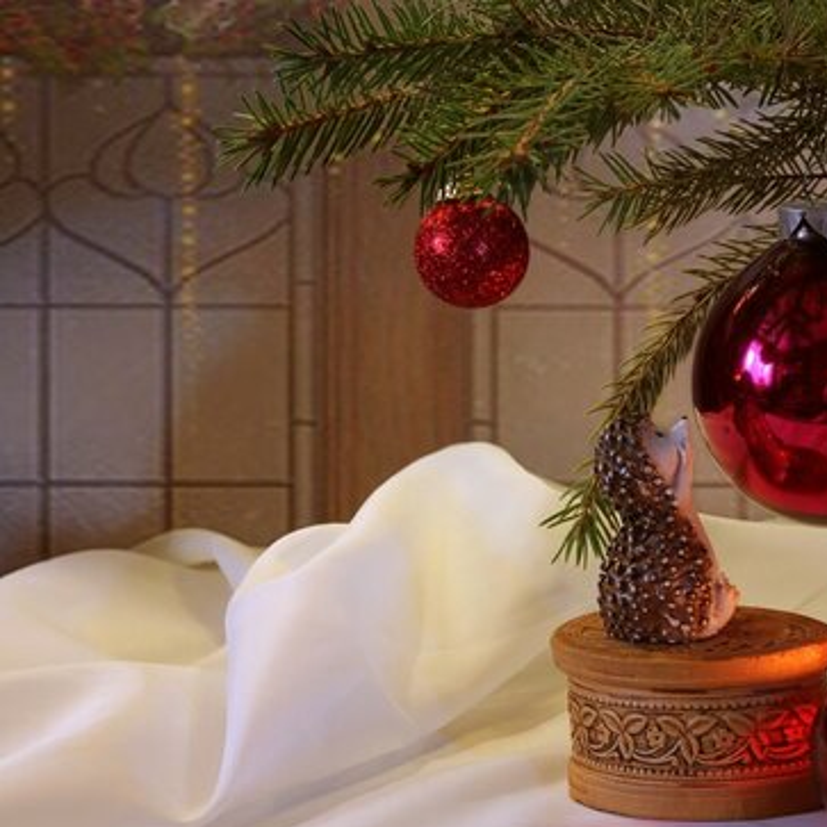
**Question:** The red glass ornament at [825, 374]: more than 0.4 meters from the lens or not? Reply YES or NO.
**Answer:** YES.

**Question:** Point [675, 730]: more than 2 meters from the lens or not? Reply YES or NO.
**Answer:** NO.

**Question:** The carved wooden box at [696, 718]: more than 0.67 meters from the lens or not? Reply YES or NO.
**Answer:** YES.

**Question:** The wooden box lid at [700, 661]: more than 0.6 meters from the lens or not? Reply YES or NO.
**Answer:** YES.

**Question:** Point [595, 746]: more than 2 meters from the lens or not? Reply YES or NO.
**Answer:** NO.

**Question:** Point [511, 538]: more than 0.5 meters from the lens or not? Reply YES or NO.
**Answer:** YES.

